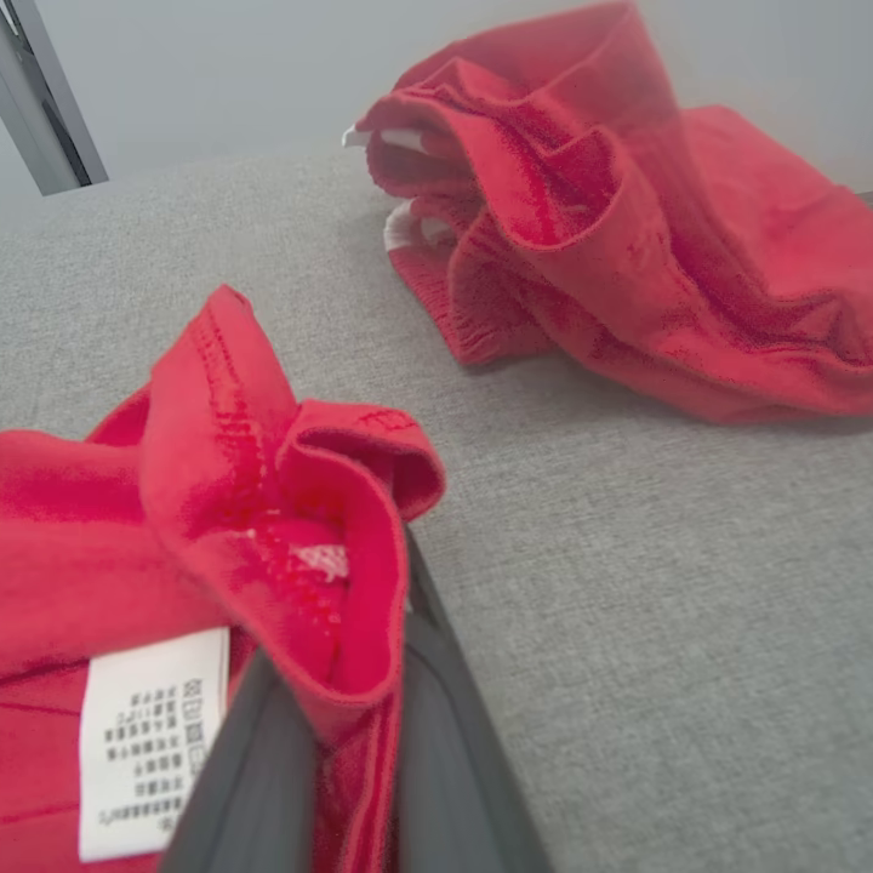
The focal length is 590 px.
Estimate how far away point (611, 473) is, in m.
0.144
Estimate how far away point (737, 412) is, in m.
0.148
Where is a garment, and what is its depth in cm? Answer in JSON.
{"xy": [617, 232], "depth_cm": 10.6}
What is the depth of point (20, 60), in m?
0.521
